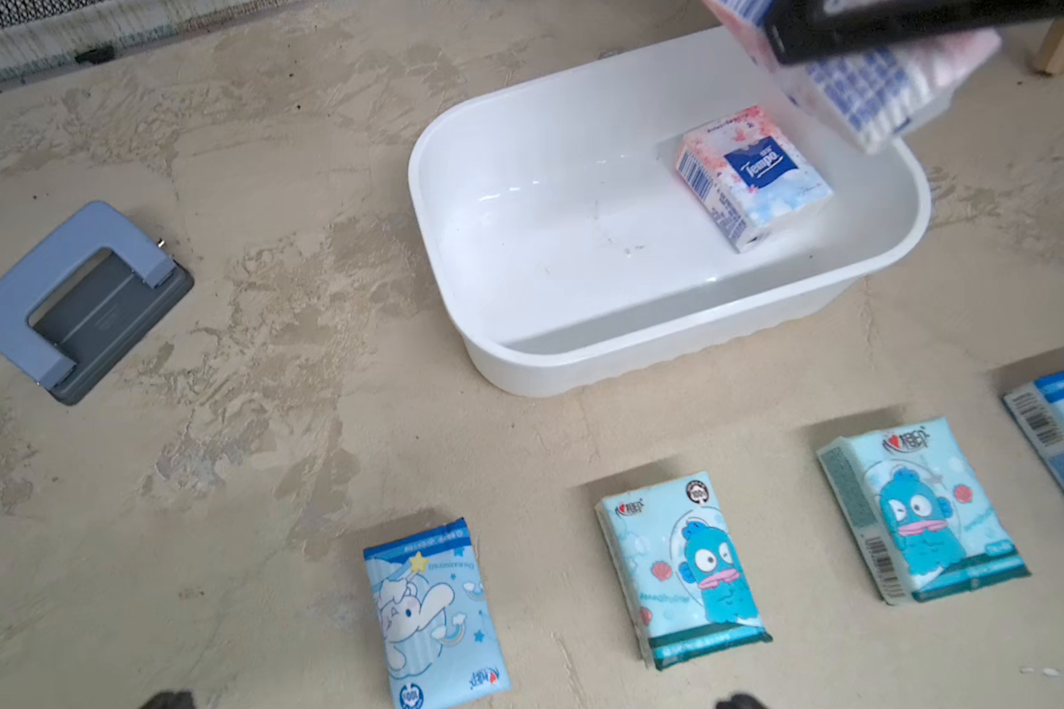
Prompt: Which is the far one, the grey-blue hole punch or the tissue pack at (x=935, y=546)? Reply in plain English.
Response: Of the grey-blue hole punch and the tissue pack at (x=935, y=546), the one sitting further away is the grey-blue hole punch.

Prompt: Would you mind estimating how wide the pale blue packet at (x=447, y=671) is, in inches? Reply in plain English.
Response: For the pale blue packet at (x=447, y=671), the width is 1.9 inches.

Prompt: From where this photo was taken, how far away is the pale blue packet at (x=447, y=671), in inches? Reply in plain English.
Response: The pale blue packet at (x=447, y=671) has a depth from the camera of 9.0 inches.

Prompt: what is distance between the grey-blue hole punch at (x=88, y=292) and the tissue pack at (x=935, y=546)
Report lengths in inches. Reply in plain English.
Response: A string stretched from the grey-blue hole punch at (x=88, y=292) to the tissue pack at (x=935, y=546) would measure 18.0 inches.

